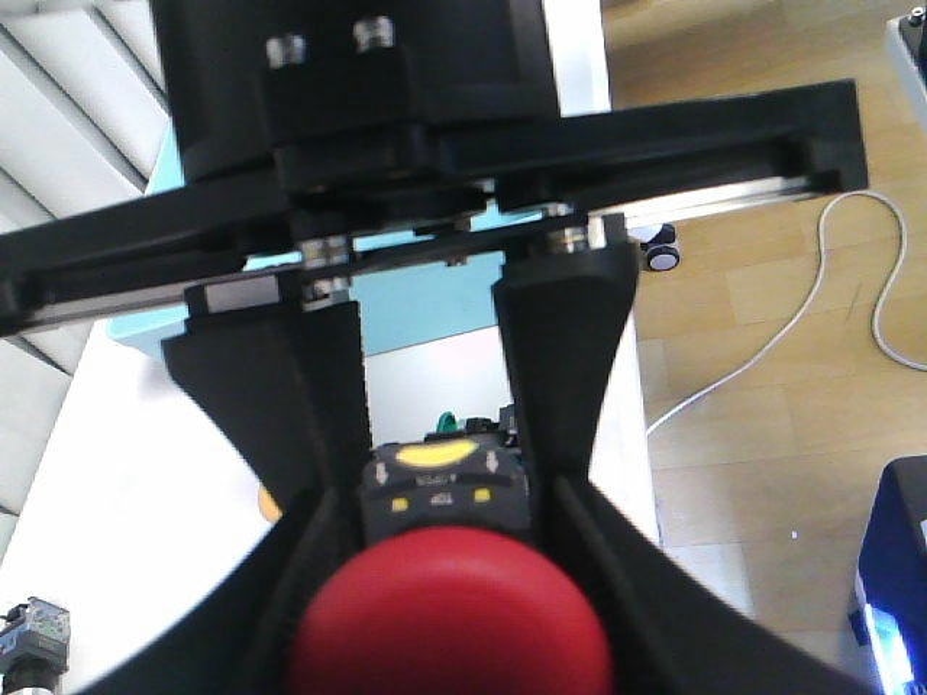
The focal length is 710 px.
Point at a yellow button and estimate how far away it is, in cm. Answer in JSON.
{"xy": [442, 455], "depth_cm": 11.3}
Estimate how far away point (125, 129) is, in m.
0.709
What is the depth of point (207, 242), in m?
0.113
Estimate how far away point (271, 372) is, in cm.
12.0
